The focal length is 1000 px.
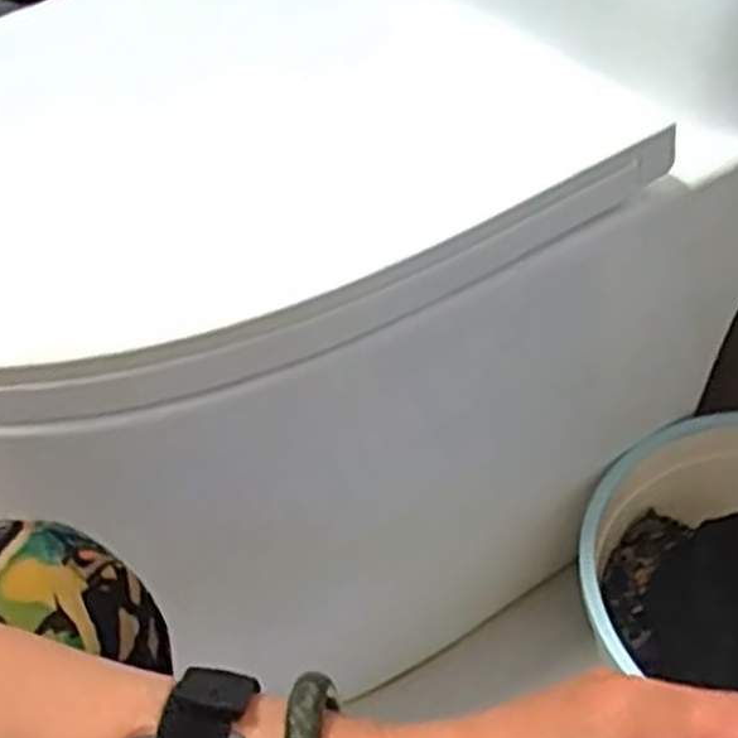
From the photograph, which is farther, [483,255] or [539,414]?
[539,414]

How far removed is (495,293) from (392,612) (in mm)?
327

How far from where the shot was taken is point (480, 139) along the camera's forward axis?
1.059 m

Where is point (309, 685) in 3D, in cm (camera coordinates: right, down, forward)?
(-1.8, 9.7, 29.8)

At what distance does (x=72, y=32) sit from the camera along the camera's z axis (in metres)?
0.762

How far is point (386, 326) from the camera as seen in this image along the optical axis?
53.4 cm

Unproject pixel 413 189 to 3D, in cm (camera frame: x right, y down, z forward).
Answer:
(4.7, -18.3, 107.8)

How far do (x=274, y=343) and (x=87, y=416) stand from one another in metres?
0.097

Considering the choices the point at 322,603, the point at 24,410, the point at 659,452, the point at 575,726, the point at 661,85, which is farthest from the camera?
the point at 661,85

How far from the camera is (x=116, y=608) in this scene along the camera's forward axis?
378mm

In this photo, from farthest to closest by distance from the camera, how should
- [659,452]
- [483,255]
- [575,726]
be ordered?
[659,452] → [483,255] → [575,726]

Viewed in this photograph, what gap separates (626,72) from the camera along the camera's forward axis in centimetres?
102.7

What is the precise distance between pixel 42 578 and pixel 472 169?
80.6cm

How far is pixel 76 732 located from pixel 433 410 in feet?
1.251

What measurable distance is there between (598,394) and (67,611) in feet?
1.706

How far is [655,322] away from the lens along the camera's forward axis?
0.766 m

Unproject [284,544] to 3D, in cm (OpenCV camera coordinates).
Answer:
(-5.5, 11.6, 64.7)

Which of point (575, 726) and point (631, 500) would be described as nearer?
point (575, 726)

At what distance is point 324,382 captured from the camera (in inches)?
21.15

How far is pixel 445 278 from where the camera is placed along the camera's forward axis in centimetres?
54.3

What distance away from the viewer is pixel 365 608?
78.1 centimetres

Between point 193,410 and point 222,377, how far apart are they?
2.4 cm

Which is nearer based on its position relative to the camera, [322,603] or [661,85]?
[322,603]
